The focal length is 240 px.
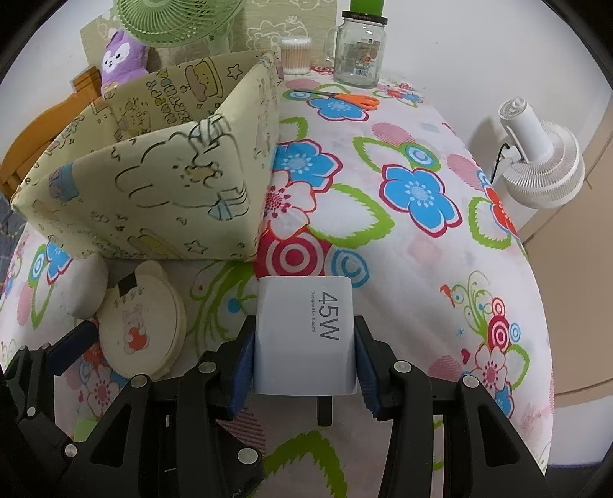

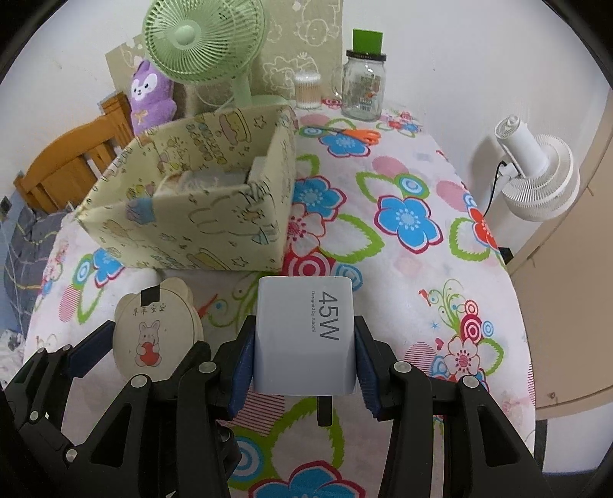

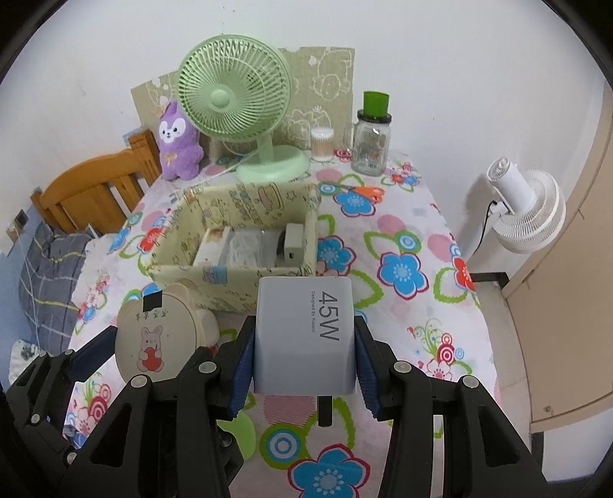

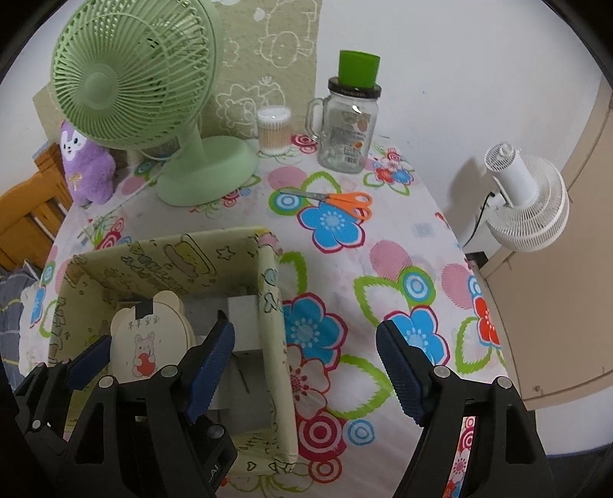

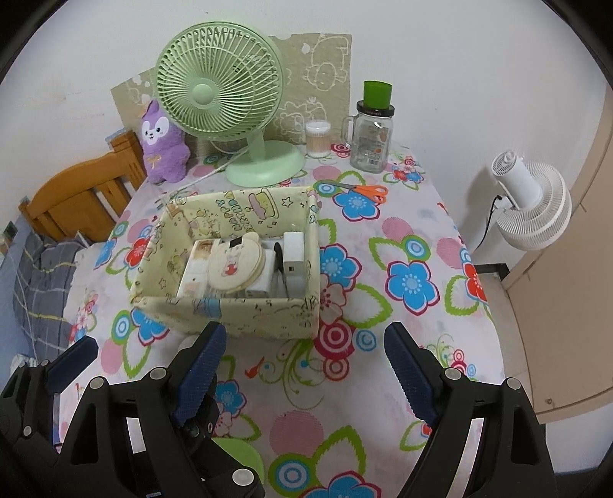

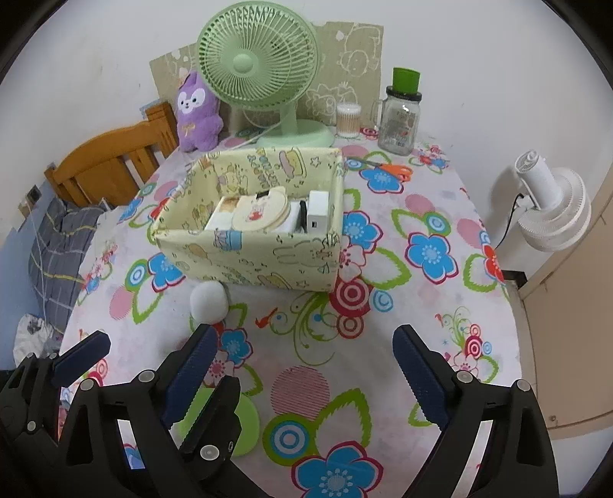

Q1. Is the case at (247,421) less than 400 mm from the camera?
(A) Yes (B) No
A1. (A)

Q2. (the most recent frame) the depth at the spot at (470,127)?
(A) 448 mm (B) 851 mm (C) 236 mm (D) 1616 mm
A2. (A)

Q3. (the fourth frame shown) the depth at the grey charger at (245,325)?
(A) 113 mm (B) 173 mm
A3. (B)

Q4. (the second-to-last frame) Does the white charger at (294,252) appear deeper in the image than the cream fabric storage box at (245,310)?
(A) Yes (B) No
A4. (A)

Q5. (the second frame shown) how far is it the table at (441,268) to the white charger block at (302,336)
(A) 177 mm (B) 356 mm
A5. (A)

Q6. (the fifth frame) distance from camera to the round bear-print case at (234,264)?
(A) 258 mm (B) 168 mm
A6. (A)

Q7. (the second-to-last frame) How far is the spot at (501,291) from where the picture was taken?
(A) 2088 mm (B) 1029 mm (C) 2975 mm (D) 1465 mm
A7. (B)

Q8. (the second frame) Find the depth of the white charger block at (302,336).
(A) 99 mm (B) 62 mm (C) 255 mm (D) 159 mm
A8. (A)

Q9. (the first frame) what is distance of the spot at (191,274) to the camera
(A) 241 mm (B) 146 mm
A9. (B)

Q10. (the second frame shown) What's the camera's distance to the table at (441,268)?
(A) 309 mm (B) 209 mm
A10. (B)

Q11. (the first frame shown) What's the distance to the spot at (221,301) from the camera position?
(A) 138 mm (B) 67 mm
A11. (A)

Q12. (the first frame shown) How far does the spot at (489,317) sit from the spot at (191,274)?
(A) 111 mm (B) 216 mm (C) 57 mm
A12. (B)

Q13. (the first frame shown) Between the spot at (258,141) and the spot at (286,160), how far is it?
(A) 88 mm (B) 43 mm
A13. (A)

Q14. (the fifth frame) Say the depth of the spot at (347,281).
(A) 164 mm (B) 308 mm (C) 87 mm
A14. (B)

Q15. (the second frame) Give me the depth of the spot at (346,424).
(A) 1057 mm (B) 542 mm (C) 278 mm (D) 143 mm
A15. (D)

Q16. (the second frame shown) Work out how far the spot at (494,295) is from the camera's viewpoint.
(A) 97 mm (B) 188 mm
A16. (B)

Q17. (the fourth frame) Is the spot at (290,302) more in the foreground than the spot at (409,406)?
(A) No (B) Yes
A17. (A)

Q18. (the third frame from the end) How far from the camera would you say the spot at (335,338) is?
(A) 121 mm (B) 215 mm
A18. (B)

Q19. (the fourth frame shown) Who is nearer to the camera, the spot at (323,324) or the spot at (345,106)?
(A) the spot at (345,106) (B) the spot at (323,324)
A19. (B)

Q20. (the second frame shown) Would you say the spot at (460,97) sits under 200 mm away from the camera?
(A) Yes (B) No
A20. (B)

